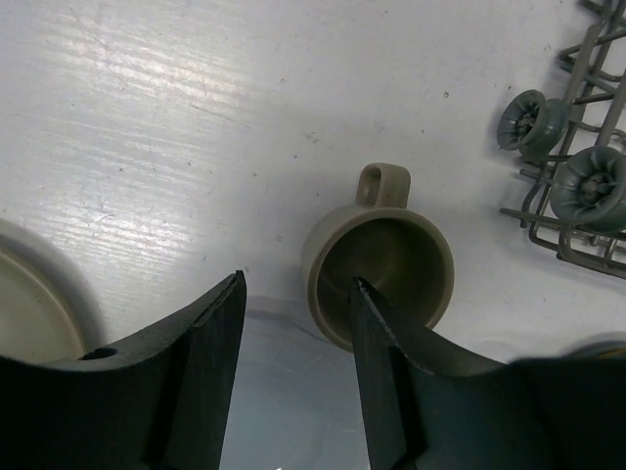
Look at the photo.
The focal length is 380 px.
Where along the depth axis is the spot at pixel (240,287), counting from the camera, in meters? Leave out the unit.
0.144
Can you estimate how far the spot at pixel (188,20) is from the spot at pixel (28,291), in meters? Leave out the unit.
0.152
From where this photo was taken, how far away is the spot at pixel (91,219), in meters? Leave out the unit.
0.190
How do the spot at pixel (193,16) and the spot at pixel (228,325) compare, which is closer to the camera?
spot at pixel (228,325)
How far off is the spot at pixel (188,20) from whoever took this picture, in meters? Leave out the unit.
0.178
